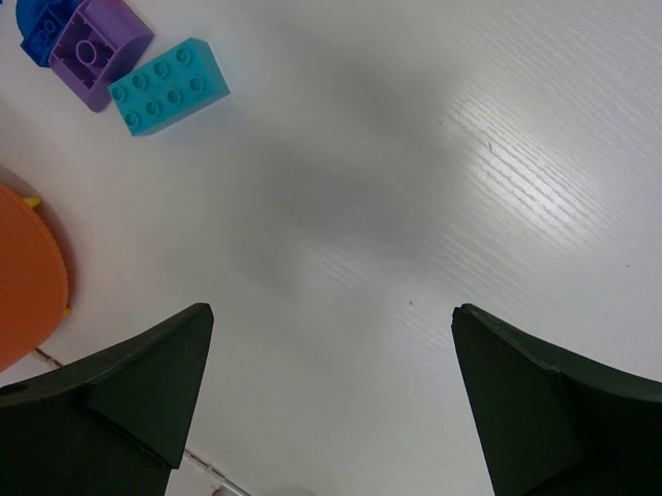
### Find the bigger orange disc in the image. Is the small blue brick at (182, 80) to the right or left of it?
right

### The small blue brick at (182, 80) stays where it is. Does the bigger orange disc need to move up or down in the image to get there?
up

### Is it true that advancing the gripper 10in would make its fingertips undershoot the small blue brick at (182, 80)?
no

